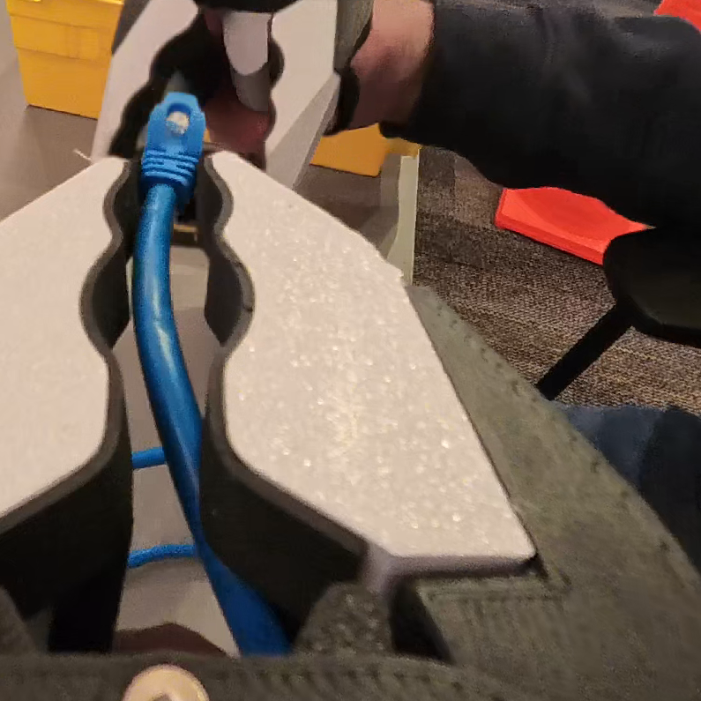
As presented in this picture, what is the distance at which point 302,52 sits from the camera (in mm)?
257

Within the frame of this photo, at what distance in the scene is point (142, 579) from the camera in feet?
0.998

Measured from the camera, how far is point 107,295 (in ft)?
0.305

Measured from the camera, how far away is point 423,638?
6.8 cm

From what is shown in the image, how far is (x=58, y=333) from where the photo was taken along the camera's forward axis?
0.081 m

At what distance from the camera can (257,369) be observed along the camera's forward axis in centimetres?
8.3

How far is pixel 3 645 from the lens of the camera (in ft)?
0.183

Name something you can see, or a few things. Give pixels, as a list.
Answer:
- blue ethernet cord (171,338)
